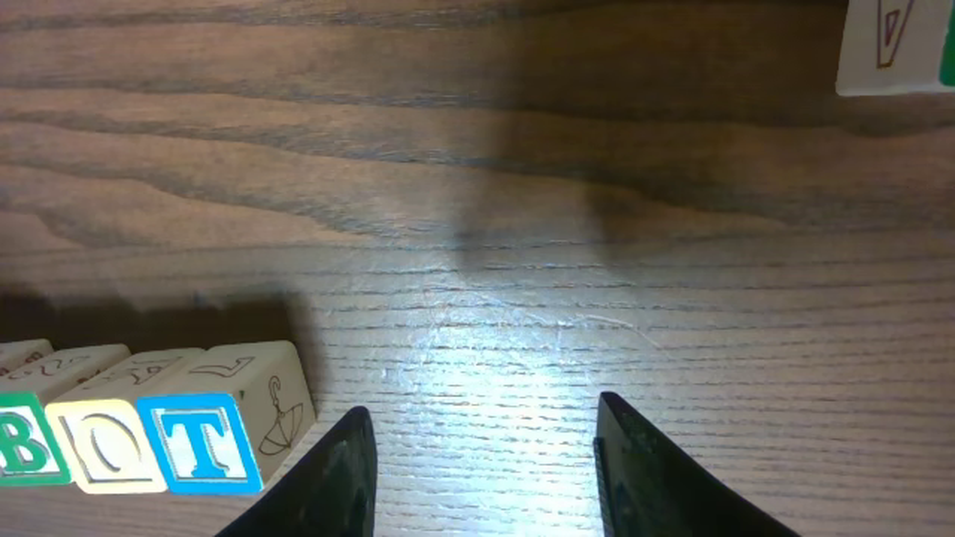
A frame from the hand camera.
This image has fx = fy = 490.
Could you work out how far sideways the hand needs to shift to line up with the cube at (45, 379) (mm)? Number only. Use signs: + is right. -122
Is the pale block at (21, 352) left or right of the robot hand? left
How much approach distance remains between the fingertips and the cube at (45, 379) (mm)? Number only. 38
